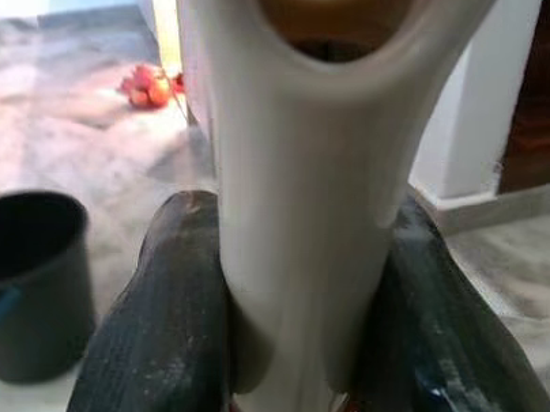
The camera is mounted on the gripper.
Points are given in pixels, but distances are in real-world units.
* **the spot at pixel column 27, row 309 to the spot at pixel column 350, row 371 dist:** 90 cm
* **depth reading for the spot at pixel column 241, row 220:** 6 cm
* **foreground pick, the spot at pixel column 40, row 282 vs the spot at pixel column 418, row 294:** The spot at pixel column 418, row 294
* **camera range to the spot at pixel column 350, row 371:** 8 cm
* **the spot at pixel column 429, row 227 / the spot at pixel column 40, row 282 distance:** 88 cm
* **camera depth of the spot at pixel column 218, row 325:** 7 cm
* **depth of the spot at pixel column 27, row 309:** 87 cm
